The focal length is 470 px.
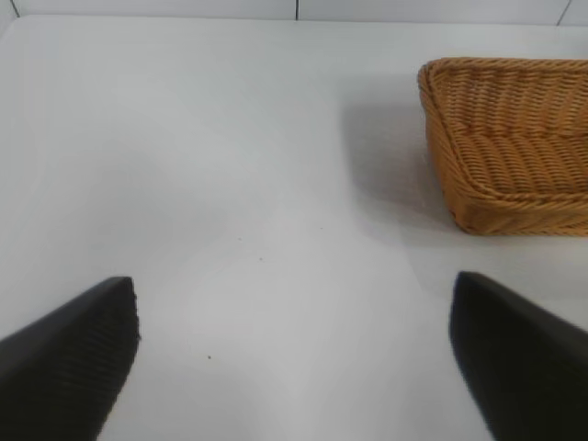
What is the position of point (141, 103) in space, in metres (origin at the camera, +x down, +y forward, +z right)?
(-0.121, 0.551, -0.183)

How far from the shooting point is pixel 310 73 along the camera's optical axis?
0.604m

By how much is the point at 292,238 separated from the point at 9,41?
466 mm

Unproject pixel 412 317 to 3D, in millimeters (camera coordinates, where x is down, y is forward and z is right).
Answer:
(92, 402, 96)

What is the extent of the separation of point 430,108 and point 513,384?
38.2 centimetres

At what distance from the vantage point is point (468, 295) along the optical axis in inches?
4.51

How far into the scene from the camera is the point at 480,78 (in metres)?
0.494

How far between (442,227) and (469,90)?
15.4cm

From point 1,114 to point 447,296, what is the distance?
50.5cm

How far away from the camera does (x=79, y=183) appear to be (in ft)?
1.553

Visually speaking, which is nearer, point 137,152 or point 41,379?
point 41,379

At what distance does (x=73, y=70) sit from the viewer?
58.2 centimetres

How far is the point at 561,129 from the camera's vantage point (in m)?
0.531

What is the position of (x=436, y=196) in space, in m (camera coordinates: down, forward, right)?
(-0.012, 0.487, 0.140)

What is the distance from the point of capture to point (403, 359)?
1.243 ft

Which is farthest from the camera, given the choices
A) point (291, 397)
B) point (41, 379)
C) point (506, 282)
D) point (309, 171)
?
point (309, 171)

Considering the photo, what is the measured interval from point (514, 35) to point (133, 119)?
53.5 centimetres

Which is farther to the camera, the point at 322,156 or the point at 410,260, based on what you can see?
the point at 322,156

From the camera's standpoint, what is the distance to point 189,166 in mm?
495

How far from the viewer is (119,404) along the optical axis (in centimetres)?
34.8

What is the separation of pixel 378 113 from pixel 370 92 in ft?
0.129

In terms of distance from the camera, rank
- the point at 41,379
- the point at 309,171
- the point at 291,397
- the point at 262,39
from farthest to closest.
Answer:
the point at 262,39, the point at 309,171, the point at 291,397, the point at 41,379

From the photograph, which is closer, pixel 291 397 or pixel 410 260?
pixel 291 397
